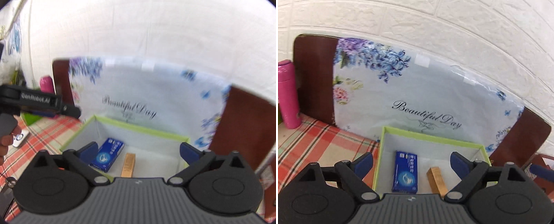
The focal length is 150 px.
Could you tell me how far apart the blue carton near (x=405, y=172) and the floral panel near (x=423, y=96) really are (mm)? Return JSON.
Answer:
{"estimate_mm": 180}
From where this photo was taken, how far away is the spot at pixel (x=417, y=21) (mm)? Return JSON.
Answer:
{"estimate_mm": 251}
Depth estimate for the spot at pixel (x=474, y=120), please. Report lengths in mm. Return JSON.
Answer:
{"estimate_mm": 339}
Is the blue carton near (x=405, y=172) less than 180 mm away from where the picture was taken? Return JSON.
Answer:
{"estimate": false}
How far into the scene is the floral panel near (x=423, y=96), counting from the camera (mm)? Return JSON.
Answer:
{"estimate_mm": 314}
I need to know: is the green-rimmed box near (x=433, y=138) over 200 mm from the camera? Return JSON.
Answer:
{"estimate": true}
